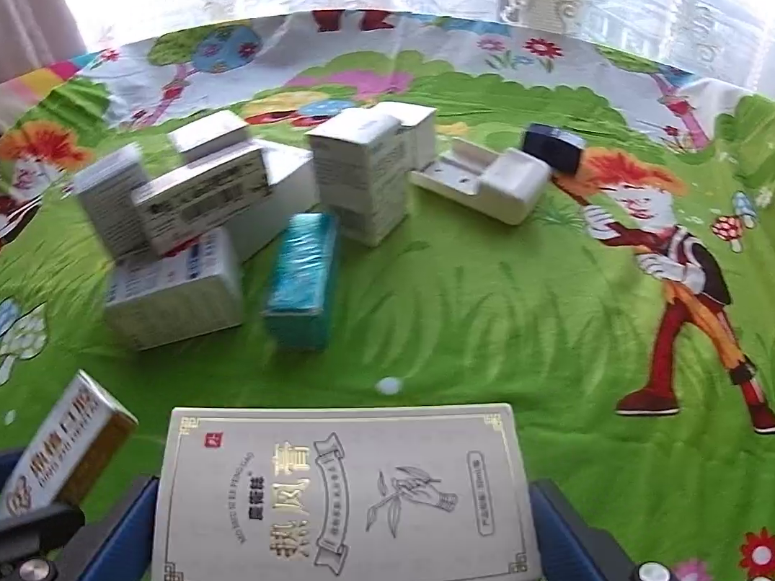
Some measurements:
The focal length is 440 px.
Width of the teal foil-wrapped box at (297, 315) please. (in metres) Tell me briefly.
The teal foil-wrapped box at (297, 315): about 0.029 m.
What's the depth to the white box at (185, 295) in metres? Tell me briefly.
Roughly 0.208 m from the viewpoint.
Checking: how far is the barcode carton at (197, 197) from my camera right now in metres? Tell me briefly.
It's 0.207 m away.
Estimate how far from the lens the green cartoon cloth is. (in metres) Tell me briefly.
About 0.204 m.
